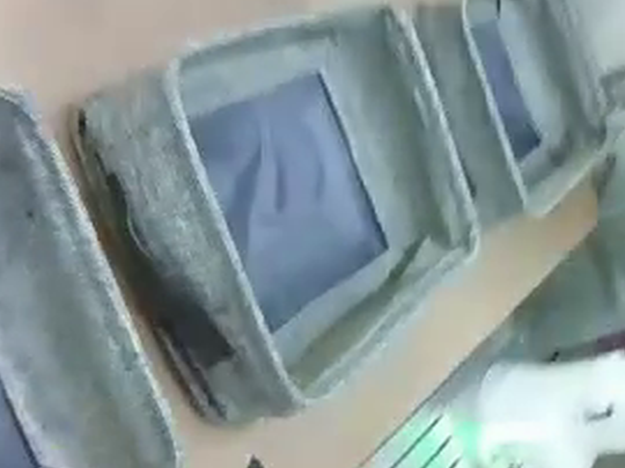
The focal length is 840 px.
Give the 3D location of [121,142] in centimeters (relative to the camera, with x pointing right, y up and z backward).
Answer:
(-10.9, 5.1, -46.7)

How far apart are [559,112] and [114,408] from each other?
2.379 ft

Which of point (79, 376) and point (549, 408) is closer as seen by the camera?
point (79, 376)

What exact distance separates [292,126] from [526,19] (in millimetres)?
450

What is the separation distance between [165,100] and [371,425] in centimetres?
32.5

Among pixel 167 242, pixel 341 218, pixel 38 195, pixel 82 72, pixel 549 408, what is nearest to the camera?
pixel 38 195

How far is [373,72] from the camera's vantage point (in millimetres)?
689

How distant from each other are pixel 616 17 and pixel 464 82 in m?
3.073

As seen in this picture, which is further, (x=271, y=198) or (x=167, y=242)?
(x=271, y=198)

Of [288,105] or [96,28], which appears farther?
[288,105]

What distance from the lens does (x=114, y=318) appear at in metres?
0.404

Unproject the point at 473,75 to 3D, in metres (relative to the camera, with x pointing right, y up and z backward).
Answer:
(0.140, 0.141, -0.727)

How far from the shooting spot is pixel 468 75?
729mm

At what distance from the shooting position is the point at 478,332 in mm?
795

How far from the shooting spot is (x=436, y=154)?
2.225ft

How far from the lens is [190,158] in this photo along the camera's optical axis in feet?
1.451

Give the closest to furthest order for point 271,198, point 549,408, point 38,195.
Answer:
point 38,195 → point 271,198 → point 549,408

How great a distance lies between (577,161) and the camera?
913 millimetres

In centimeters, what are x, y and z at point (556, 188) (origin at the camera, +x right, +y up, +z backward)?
(24.5, 4.7, -82.2)

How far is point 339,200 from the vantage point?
66.6 cm

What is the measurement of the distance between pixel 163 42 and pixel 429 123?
0.229 m

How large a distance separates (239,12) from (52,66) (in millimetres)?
186

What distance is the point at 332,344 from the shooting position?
0.589 metres
